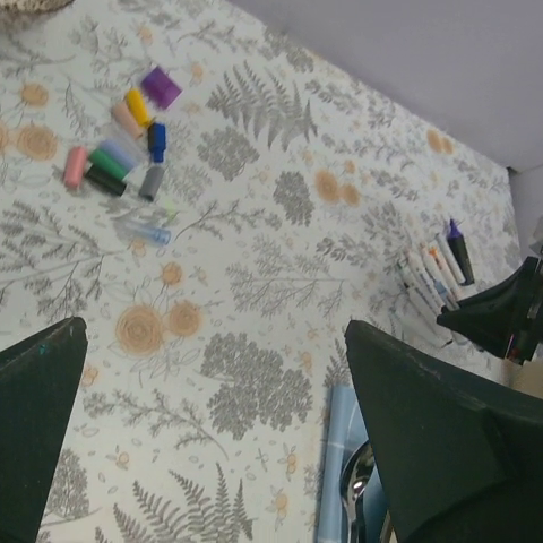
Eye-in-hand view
right shift needed to reach the spoon at [360, 466]? Return a boolean.
true
What advance is still needed to bring the fingertips level with the spoon at [360, 466]?
1.8in ahead.
